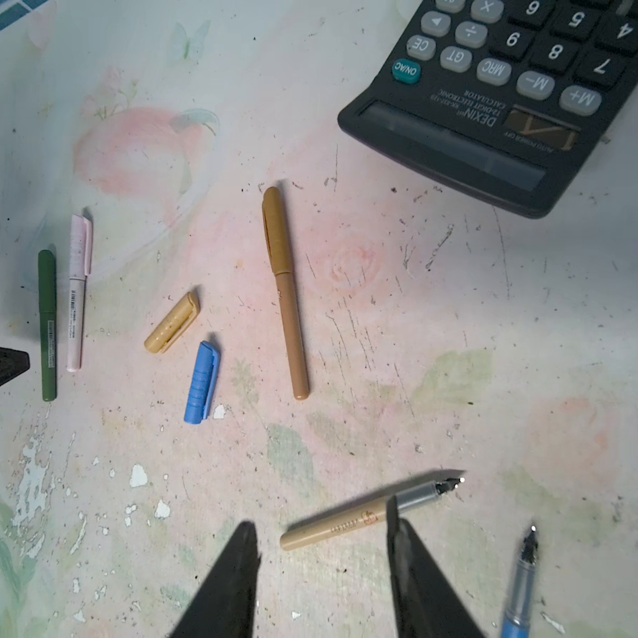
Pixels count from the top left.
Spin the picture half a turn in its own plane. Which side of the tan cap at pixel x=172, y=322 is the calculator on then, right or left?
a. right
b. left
b
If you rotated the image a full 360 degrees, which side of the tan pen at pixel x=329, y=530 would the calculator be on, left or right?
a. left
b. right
b
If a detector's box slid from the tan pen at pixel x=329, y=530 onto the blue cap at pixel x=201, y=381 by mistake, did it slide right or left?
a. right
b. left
b
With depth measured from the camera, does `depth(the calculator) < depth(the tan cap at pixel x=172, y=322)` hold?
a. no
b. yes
b
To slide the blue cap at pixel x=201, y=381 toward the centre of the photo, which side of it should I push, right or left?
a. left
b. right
a
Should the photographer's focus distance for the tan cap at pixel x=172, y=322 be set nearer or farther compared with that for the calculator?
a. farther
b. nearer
a
